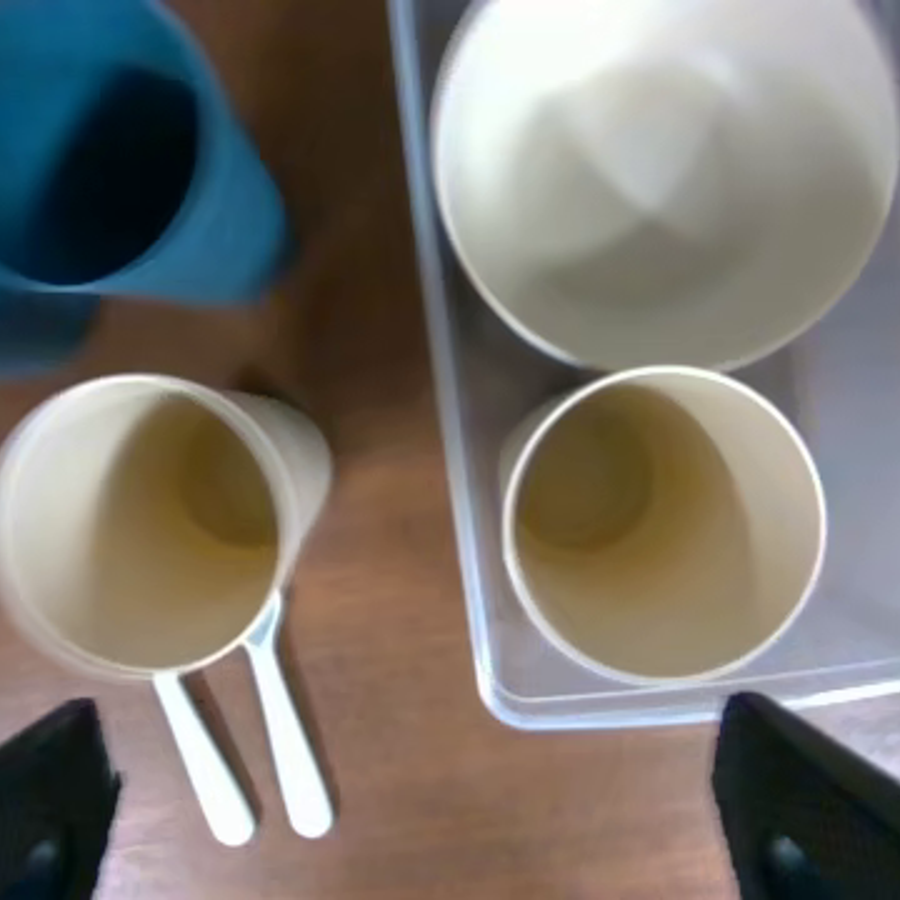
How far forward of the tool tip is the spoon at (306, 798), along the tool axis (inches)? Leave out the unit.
8.8
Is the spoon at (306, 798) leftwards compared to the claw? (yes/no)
yes
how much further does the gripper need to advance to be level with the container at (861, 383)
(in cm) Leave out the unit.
29.3
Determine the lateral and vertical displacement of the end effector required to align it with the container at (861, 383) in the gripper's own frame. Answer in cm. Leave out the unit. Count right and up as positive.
[21.1, -7.0]
